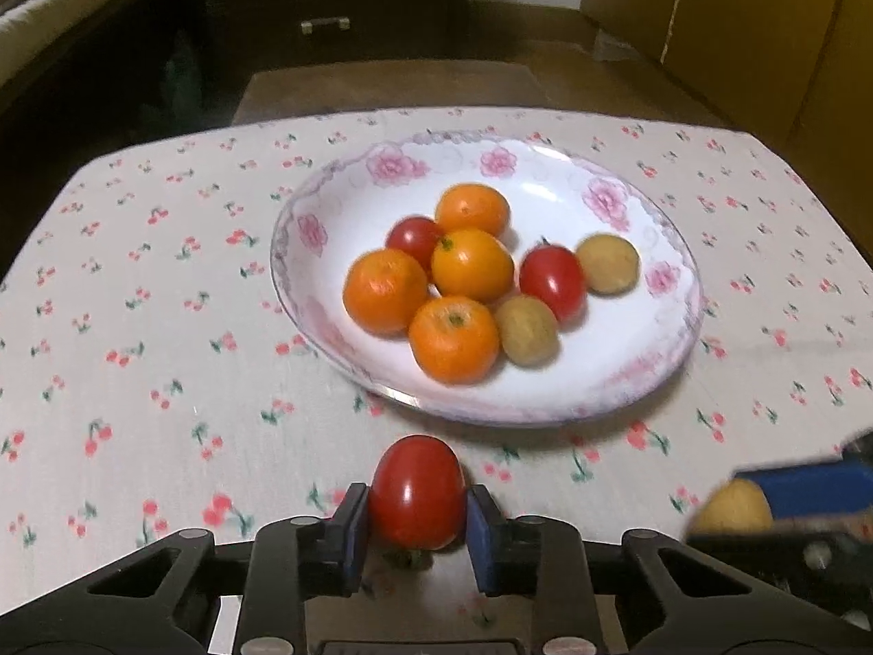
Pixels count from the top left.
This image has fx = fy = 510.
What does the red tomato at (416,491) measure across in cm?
2.7 centimetres.

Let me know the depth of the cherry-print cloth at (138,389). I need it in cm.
19.5 centimetres.

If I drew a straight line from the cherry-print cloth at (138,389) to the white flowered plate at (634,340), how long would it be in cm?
21.1 centimetres.

